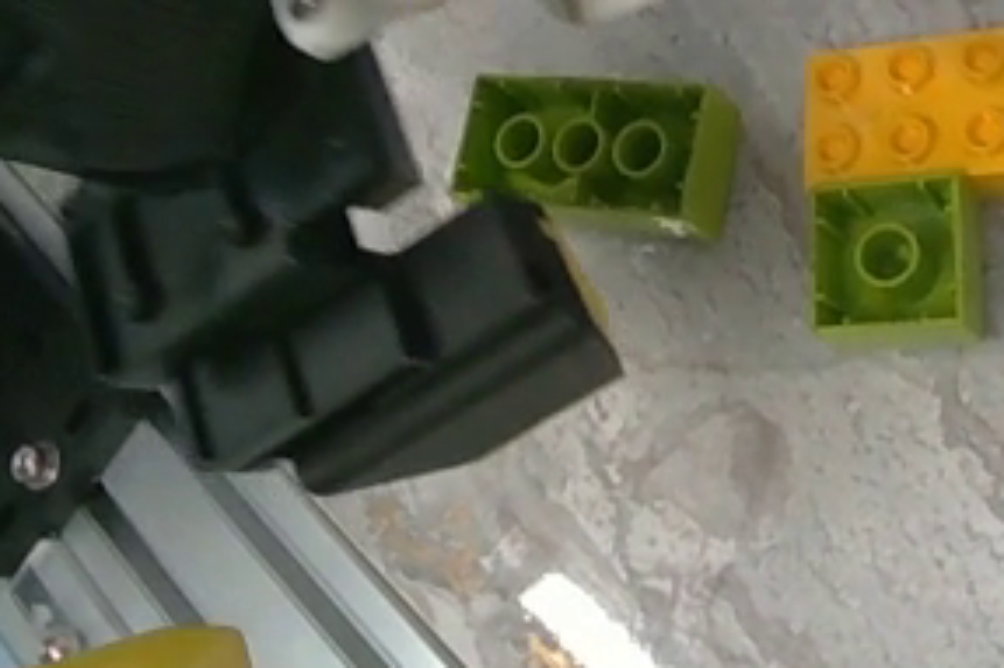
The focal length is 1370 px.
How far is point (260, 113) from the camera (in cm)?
20.0
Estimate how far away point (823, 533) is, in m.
0.285
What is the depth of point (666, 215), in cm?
30.0
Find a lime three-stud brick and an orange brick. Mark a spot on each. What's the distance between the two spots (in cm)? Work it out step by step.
Lime three-stud brick: at (613, 152), depth ≈ 30.9 cm
Orange brick: at (918, 106), depth ≈ 28.5 cm
Offset in the image plane ≈ 6.5 cm
Depth offset = 30.9 - 28.5 = 2.4 cm
Total distance = sqrt(offset in the image plane^2 + depth offset^2) = sqrt(6.5^2 + 2.4^2) = 6.9 cm
